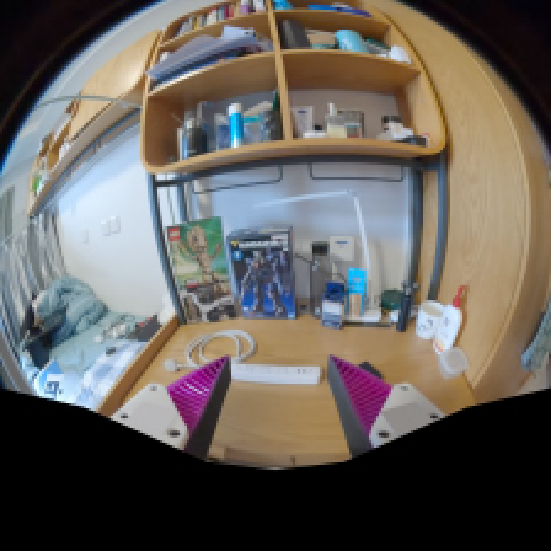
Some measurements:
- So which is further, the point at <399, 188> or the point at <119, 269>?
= point at <119, 269>
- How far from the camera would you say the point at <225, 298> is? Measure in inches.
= 29.1
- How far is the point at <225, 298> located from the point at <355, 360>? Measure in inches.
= 18.6
